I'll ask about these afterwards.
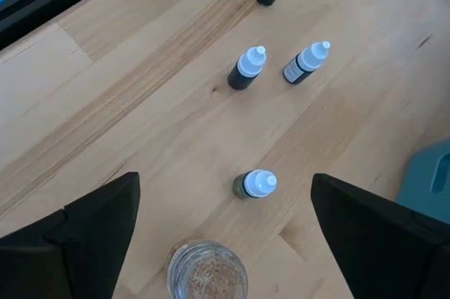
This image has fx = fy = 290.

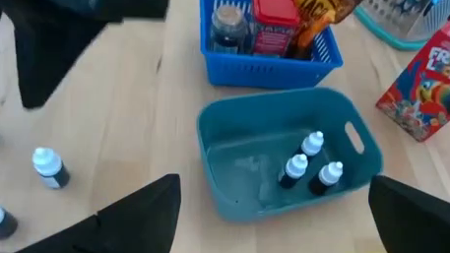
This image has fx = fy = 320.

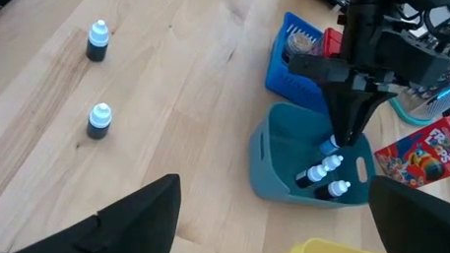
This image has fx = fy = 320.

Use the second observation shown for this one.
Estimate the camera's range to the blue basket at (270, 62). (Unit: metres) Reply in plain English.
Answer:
0.327 meters.
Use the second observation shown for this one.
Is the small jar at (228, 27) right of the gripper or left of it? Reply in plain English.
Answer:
Left, I think.
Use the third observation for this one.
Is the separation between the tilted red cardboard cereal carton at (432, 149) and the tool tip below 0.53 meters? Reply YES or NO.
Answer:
YES.
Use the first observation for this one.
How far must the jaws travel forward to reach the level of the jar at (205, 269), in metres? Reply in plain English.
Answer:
0.015 meters from the fingertips.
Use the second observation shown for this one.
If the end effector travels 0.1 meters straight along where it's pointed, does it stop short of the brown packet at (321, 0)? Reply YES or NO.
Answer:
YES.
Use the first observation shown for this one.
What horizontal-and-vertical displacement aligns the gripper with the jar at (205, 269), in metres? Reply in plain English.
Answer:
0.009 meters to the left and 0.056 meters down should do it.
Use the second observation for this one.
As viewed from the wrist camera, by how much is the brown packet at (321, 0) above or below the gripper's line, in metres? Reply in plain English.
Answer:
Just 0.071 meters up.
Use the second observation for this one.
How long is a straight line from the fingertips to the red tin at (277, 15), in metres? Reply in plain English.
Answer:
About 0.252 meters straight-line.
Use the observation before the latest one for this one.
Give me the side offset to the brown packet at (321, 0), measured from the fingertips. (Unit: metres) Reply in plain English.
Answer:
Should be 0.069 meters to the right.
